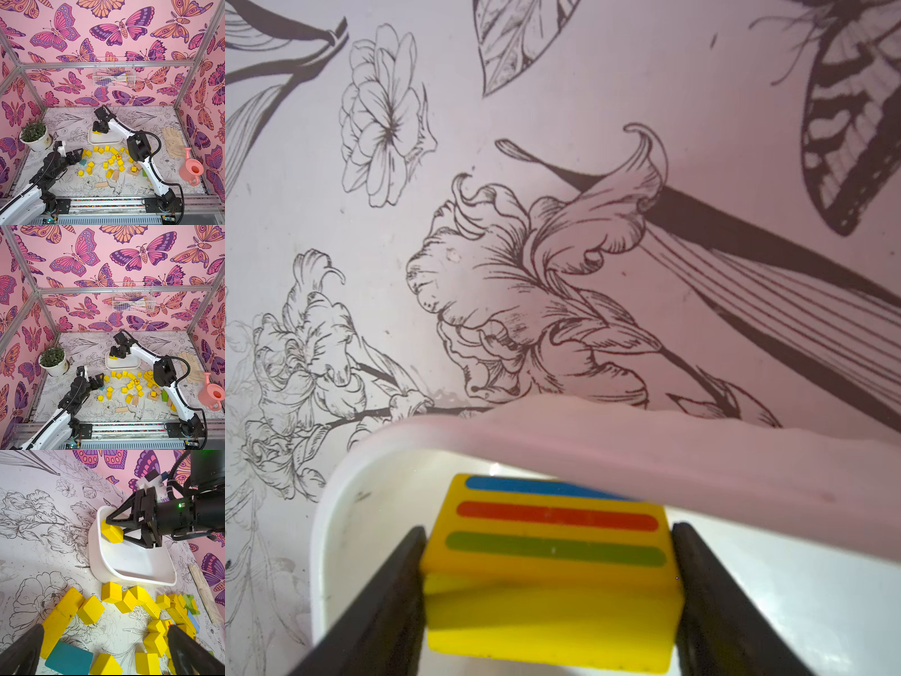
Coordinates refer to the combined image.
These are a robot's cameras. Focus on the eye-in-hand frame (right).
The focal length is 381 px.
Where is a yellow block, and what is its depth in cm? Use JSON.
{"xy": [544, 621], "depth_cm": 8.0}
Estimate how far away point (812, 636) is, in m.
0.109
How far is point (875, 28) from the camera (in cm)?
9.1
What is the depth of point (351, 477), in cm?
9.4
